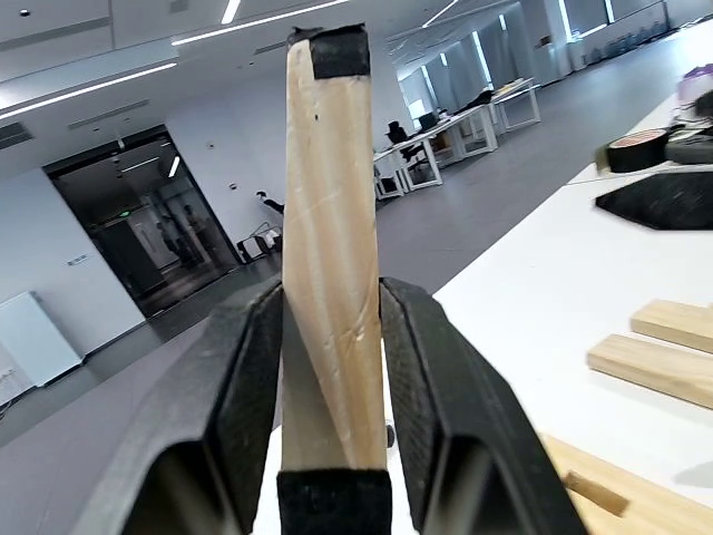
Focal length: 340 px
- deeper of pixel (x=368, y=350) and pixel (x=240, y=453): Pixel (x=368, y=350).
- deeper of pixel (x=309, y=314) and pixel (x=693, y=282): Pixel (x=693, y=282).
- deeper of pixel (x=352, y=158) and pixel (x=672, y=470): Pixel (x=672, y=470).
